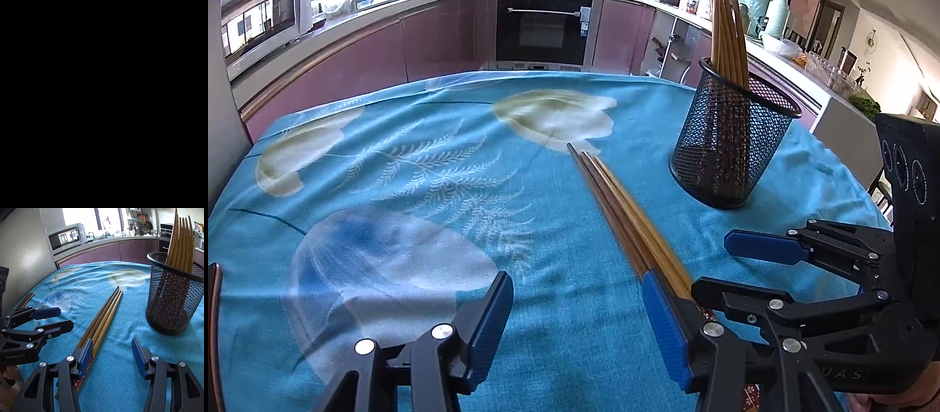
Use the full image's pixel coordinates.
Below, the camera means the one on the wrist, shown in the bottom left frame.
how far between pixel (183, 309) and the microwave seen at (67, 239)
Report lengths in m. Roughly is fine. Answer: Close to 0.99 metres.
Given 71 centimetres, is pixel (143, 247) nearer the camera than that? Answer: No.
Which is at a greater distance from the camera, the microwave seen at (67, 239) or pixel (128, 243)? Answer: Pixel (128, 243) is deeper.
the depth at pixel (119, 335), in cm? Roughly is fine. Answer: It's roughly 14 centimetres from the lens.
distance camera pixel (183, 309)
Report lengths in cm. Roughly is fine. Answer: Estimated at 8 centimetres.
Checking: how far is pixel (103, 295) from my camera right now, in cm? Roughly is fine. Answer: The depth is 21 centimetres.
